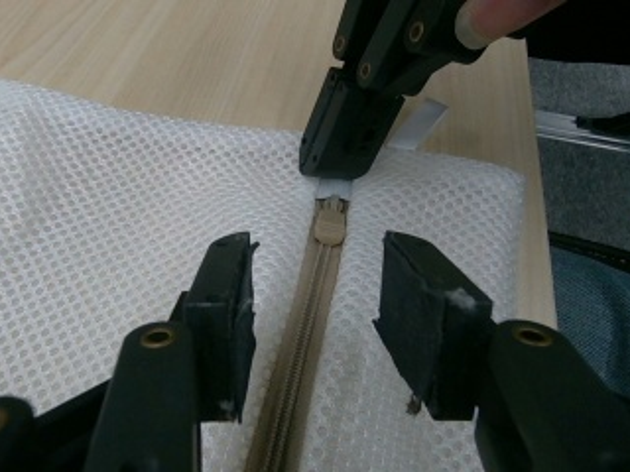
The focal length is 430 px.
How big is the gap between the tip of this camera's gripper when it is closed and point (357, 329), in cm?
3.1

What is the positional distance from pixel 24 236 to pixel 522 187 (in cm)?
18.3

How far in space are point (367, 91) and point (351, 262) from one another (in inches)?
2.19

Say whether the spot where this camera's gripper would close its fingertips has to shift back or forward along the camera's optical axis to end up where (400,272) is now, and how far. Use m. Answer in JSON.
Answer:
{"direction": "back", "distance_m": 0.026}

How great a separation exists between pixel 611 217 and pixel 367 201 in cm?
109.3

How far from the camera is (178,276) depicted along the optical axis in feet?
0.46

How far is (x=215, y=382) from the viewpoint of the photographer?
7.3 cm

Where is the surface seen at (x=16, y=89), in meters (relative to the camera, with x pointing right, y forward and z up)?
(-0.127, 0.172, 0.063)

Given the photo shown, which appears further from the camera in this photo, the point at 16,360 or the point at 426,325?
the point at 16,360

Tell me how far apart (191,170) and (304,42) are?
10.4 centimetres

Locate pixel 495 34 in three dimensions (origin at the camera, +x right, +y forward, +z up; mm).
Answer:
(44, 107, 49)

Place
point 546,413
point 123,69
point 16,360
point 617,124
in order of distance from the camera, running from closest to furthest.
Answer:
point 546,413
point 16,360
point 123,69
point 617,124

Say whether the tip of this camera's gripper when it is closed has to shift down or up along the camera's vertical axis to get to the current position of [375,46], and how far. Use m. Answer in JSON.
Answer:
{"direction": "up", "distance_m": 0.062}

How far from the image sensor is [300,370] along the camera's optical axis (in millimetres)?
132

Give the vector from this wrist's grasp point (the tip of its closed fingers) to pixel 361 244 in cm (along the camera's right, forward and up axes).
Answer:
(1.5, 3.6, 0.4)

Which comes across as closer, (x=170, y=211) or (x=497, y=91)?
(x=170, y=211)

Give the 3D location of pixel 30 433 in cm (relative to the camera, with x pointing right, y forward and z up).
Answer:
(-3.7, 5.2, -2.6)

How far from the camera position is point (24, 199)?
14.9cm

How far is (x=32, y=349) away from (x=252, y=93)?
0.457 feet

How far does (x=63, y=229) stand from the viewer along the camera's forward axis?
147mm

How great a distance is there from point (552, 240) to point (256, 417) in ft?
0.99

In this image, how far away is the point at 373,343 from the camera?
5.18 inches

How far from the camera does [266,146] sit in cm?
17.3

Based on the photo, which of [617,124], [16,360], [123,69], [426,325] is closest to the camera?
[426,325]

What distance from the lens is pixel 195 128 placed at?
175 mm

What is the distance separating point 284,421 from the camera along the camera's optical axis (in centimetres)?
12.4

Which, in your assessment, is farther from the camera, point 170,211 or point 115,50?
point 115,50
